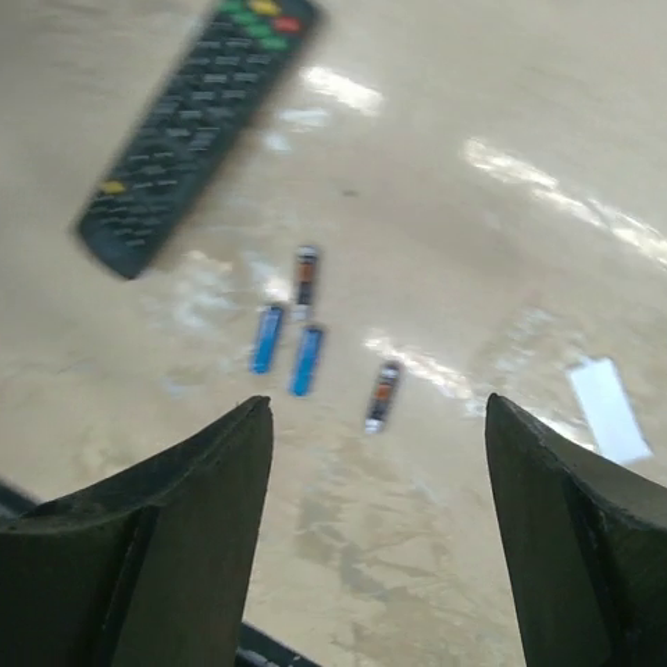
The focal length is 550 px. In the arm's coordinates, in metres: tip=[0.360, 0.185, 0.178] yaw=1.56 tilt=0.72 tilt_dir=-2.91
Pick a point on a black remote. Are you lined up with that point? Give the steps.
Black remote: pixel (252, 38)
Spot straight below the gripper: (439, 321)
Offset right in the image ≈ -0.096 m
Offset up in the image ≈ 0.146 m
Image right, in the arm's axes = (cos(yaw), sin(yaw)) = (cos(1.56), sin(1.56)) = (0.011, 1.000)
Image up, in the arm's axes = (-sin(yaw), cos(yaw)) = (-1.000, 0.011)
Move = offset right × image right + offset up × image up = -0.096 × (0.011, 1.000) + 0.146 × (-1.000, 0.011) = (-0.147, -0.094) m
Target = tip + move = (0.360, 0.185) + (-0.147, -0.094) = (0.213, 0.091) m
Length of the move = √((-0.147)² + (-0.094)²) = 0.174 m
Lined up (within 0.02 m)? 0.174 ≥ 0.02, so no
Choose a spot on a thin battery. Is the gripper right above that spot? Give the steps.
Thin battery: pixel (274, 316)
Spot straight below the gripper: (439, 321)
Offset right in the image ≈ -0.096 m
Offset up in the image ≈ 0.001 m
Image right, in the arm's axes = (cos(yaw), sin(yaw)) = (cos(1.56), sin(1.56)) = (0.011, 1.000)
Image up, in the arm's axes = (-sin(yaw), cos(yaw)) = (-1.000, 0.011)
Move = offset right × image right + offset up × image up = -0.096 × (0.011, 1.000) + 0.001 × (-1.000, 0.011) = (-0.002, -0.096) m
Target = tip + move = (0.360, 0.185) + (-0.002, -0.096) = (0.358, 0.089) m
Length of the move = √((-0.002)² + (-0.096)²) = 0.096 m
Lined up (within 0.02 m)? 0.096 ≥ 0.02, so no
